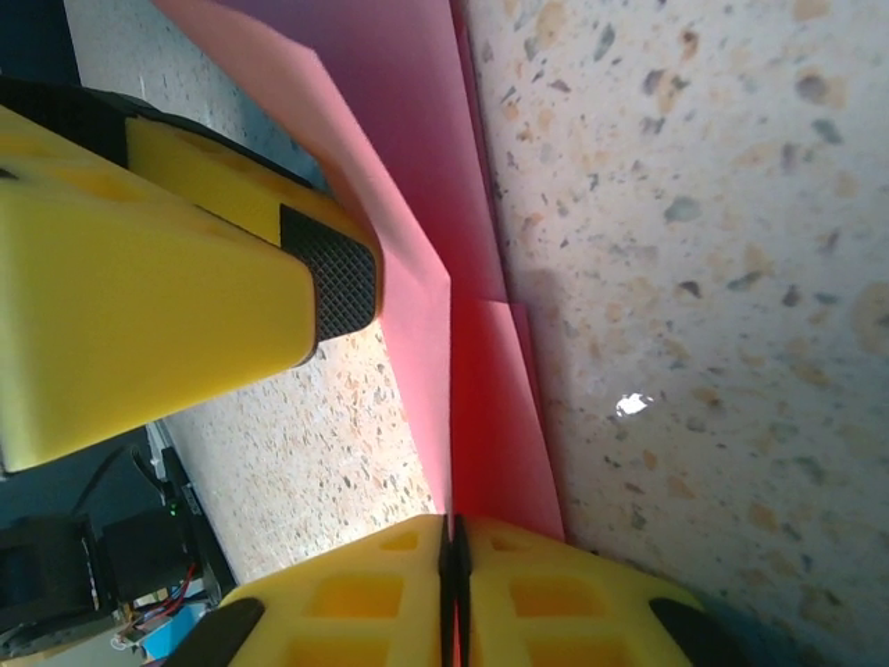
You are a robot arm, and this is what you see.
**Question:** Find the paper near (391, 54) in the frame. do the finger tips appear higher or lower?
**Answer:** In the frame, the finger tips appear lower than the paper near (391, 54).

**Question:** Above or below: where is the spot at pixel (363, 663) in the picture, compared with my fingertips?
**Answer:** The spot at pixel (363, 663) appears below the fingertips in the picture.

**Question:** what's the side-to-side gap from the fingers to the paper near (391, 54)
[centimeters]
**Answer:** Probably 1.0 centimeters left.

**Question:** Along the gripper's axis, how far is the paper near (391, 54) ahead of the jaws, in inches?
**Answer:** Approximately 1.0 inches.

